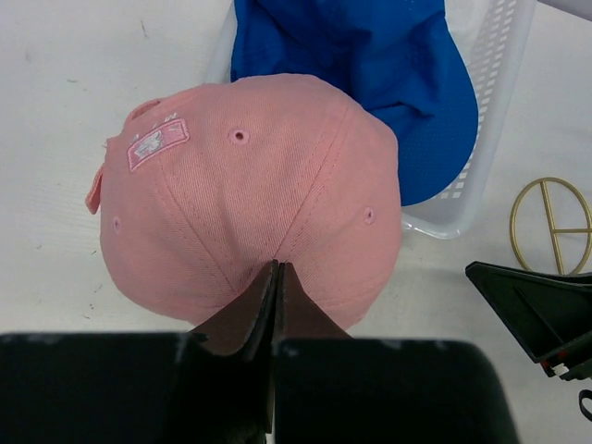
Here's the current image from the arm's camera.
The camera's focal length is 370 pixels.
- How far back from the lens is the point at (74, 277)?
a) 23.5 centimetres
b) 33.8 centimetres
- b
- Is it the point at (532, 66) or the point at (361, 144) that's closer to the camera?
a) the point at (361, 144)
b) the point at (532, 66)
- a
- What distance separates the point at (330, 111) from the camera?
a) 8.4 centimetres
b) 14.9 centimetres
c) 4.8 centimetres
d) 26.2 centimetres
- b
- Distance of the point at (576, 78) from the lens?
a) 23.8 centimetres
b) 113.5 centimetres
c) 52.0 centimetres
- c
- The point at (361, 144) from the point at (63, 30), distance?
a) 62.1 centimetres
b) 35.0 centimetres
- b
